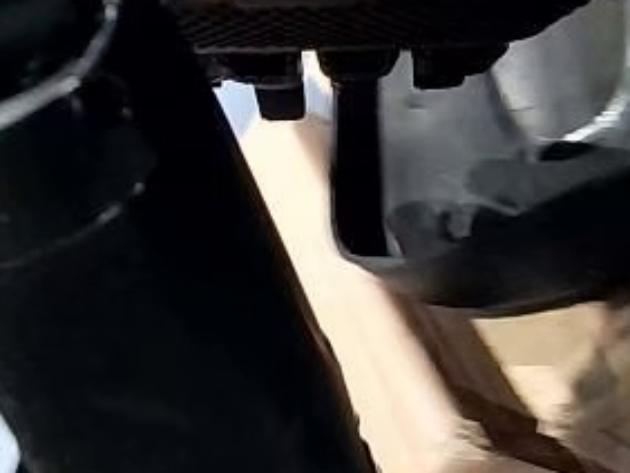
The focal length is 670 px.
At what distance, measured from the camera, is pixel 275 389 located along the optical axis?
6.6cm

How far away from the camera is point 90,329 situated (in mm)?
59

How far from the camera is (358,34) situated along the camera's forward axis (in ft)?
0.241

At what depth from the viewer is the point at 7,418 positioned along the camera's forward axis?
0.206 feet

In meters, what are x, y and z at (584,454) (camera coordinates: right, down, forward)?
(0.073, 0.059, 0.190)

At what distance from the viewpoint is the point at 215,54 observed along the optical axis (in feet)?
0.276

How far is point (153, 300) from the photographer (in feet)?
0.192

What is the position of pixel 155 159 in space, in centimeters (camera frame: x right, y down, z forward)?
(-1.3, -0.6, 5.5)

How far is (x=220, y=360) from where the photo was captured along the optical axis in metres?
0.063

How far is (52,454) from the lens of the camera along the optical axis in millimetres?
63

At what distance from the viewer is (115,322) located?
0.059 m

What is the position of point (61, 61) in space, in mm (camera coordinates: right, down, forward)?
(-20, -14, 52)
